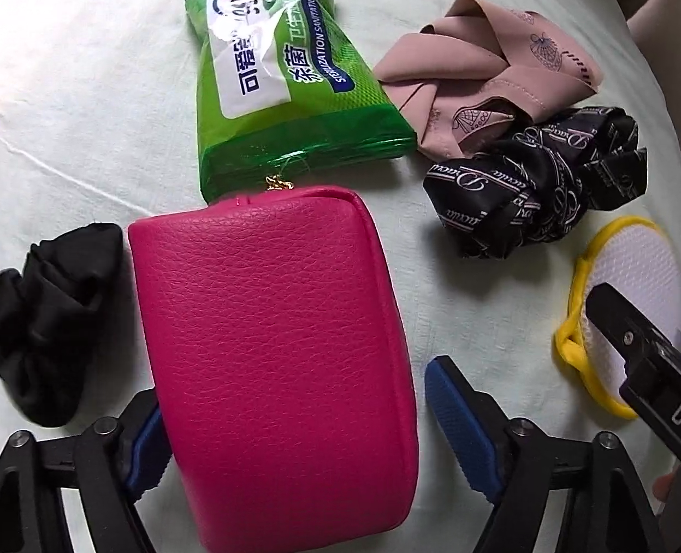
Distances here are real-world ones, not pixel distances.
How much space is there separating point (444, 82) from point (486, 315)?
7.9 centimetres

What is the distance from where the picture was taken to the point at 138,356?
8.0 cm

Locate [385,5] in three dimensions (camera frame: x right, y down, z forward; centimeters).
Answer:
(2.2, -11.9, 11.2)

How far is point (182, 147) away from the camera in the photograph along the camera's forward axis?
0.089m

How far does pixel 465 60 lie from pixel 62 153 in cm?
14.3

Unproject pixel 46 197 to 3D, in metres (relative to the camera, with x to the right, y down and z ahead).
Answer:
(-0.098, -0.027, 0.078)

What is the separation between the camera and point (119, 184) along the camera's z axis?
8.4 centimetres

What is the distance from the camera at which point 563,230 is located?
0.086 meters

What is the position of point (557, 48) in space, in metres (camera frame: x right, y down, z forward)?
(0.082, -0.083, 0.083)

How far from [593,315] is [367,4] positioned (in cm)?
15.3

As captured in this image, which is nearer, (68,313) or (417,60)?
(68,313)

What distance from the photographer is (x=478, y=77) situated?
95 mm

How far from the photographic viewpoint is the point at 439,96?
0.097 m

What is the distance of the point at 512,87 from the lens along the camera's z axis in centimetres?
8.8

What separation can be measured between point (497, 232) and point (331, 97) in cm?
5.7

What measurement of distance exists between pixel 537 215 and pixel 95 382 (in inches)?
5.32

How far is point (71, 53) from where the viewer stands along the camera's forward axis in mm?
83

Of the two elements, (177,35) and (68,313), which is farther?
(177,35)

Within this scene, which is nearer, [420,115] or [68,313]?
[68,313]

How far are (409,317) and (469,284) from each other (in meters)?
0.022

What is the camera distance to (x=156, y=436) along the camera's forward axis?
0.063 m
